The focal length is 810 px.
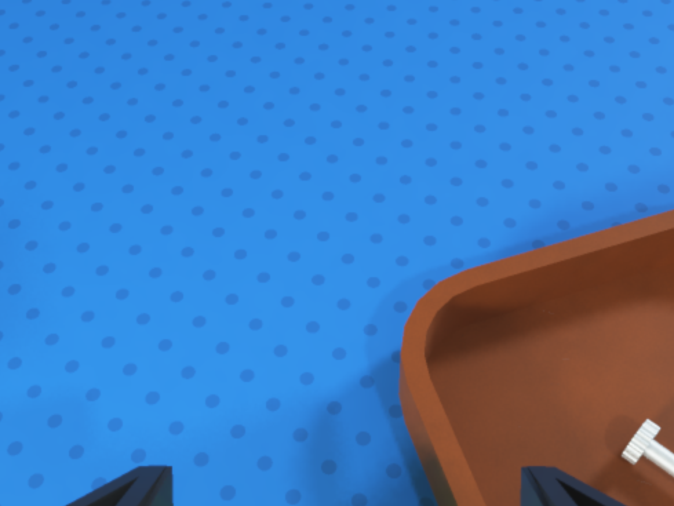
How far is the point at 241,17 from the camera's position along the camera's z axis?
1.346 feet

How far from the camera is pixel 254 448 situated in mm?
271

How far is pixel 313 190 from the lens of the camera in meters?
0.338

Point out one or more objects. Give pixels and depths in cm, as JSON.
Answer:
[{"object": "tray", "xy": [609, 368], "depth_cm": 28.0}]

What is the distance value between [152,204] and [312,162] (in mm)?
69

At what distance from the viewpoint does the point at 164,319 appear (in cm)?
30.3

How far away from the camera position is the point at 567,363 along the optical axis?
0.925 feet

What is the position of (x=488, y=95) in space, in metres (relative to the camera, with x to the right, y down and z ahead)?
(0.069, -0.072, 0.369)

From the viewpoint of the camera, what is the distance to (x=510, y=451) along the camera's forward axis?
26.4 cm

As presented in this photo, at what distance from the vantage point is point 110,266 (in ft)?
1.046

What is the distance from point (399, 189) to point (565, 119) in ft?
0.279

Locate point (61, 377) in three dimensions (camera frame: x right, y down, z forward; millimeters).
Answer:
(-98, 44, 290)

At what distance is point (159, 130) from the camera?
36.4cm
